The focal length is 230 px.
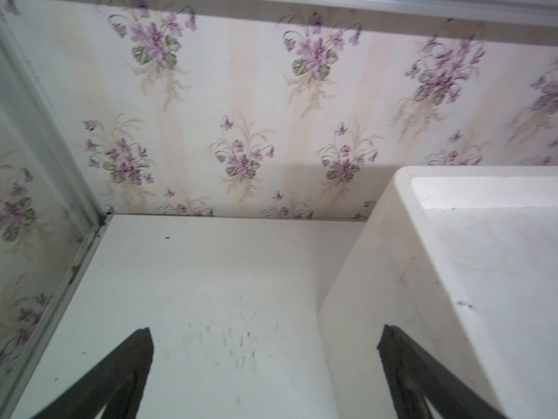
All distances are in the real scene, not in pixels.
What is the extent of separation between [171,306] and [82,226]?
277 mm

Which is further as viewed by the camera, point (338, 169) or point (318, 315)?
point (338, 169)

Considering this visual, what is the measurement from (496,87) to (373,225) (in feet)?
1.28

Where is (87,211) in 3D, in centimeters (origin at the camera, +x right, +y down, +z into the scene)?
(-40.0, 0.4, 47.0)

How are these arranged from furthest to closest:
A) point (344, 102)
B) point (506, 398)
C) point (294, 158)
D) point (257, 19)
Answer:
point (294, 158)
point (344, 102)
point (257, 19)
point (506, 398)

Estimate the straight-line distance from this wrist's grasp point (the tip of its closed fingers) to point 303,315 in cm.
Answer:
32.8

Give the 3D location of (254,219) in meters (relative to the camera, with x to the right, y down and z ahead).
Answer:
(-0.057, 0.021, 0.524)

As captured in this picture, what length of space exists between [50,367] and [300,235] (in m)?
0.44

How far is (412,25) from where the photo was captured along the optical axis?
336mm

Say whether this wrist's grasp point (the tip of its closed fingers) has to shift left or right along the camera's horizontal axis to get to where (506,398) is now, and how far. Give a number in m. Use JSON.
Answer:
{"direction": "right", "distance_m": 0.125}

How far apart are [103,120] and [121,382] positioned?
1.396 ft

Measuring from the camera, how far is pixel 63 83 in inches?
12.78

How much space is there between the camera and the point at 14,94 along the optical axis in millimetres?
301

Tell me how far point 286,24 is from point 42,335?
1.877 ft

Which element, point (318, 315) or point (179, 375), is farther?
point (318, 315)

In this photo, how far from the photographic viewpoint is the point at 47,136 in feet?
1.17

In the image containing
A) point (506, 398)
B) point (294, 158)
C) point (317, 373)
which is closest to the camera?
point (506, 398)

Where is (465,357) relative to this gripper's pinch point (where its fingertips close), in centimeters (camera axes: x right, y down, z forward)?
(11.4, 3.3, 4.9)

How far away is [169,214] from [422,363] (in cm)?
54.2

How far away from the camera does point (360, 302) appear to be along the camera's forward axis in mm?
260

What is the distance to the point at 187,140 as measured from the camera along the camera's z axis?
415 millimetres

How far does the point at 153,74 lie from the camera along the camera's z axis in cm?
33.1

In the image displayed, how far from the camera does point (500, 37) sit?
36.0 cm

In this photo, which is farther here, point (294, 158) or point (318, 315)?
point (294, 158)

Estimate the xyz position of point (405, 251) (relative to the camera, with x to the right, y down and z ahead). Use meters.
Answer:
(0.098, 0.031, 0.189)

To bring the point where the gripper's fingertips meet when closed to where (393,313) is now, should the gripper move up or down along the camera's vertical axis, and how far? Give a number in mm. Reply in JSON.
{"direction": "down", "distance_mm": 32}

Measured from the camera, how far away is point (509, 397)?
13.2cm
